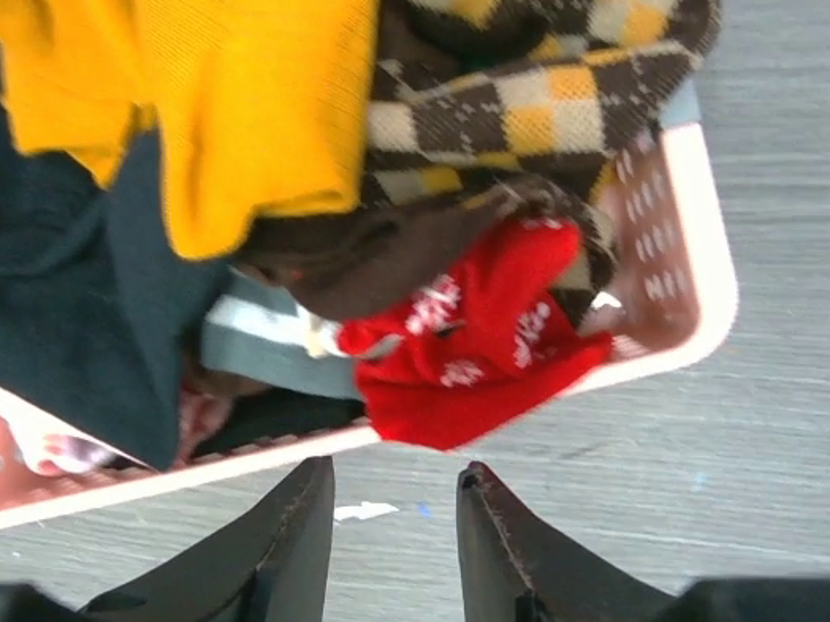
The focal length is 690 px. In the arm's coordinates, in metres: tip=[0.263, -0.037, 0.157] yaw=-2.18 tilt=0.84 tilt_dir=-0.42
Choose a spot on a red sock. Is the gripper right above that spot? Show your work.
Red sock: at (437, 409)
Where the gripper would land: (427, 442)
Offset right in the image ≈ 0.003 m
Offset up in the image ≈ 0.009 m
Image right, in the arm's axes = (cos(yaw), sin(yaw)) = (cos(-2.18), sin(-2.18)) = (-0.572, -0.820)
Image up, in the arm's axes = (-sin(yaw), cos(yaw)) = (0.820, -0.572)
Move = offset right × image right + offset up × image up = 0.003 × (-0.572, -0.820) + 0.009 × (0.820, -0.572) = (0.006, -0.008) m
Target = tip + move = (0.263, -0.037) + (0.006, -0.008) = (0.269, -0.045) m
Distance to move = √(0.006² + (-0.008)²) = 0.010 m
Lined up (within 0.02 m)? 0.010 < 0.02, so yes
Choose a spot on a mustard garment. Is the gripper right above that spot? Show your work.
Mustard garment: at (217, 111)
Where the gripper would land: (427, 442)
Offset right in the image ≈ -0.047 m
Offset up in the image ≈ 0.085 m
Image right, in the arm's axes = (cos(yaw), sin(yaw)) = (cos(-2.18), sin(-2.18)) = (-0.572, -0.820)
Image up, in the arm's axes = (-sin(yaw), cos(yaw)) = (0.820, -0.572)
Move = offset right × image right + offset up × image up = -0.047 × (-0.572, -0.820) + 0.085 × (0.820, -0.572) = (0.097, -0.010) m
Target = tip + move = (0.263, -0.037) + (0.097, -0.010) = (0.360, -0.047) m
Distance to move = √(0.097² + (-0.010)²) = 0.098 m
Lined up (within 0.02 m)? 0.098 ≥ 0.02, so no
